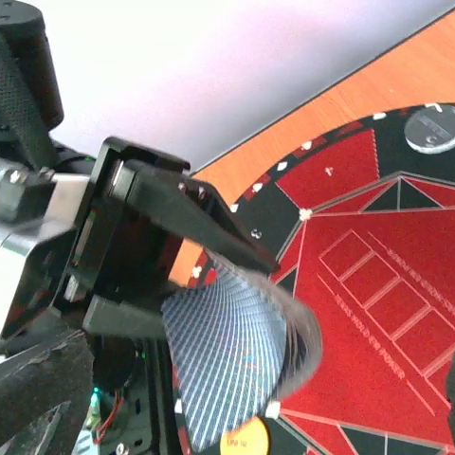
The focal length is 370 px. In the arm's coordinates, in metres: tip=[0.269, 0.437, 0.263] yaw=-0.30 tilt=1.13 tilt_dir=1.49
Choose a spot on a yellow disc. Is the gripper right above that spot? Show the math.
Yellow disc: pixel (247, 440)
Spot straight below the gripper: (412, 433)
Offset right in the image ~ -0.141 m
Offset up in the image ~ -0.001 m
Image right, in the arm's axes = (cos(yaw), sin(yaw)) = (cos(-0.30), sin(-0.30)) = (0.955, -0.296)
Image up, in the arm's axes = (-sin(yaw), cos(yaw)) = (0.296, 0.955)
Move = offset right * image right + offset up * image up = -0.141 * (0.955, -0.296) + (-0.001) * (0.296, 0.955) = (-0.135, 0.041) m
New position = tip + move = (0.269, 0.437) + (-0.135, 0.041) = (0.134, 0.478) m
Length of the move = sqrt((-0.135)**2 + 0.041**2) = 0.141 m
Lined up (within 0.02 m)? 0.141 >= 0.02, so no
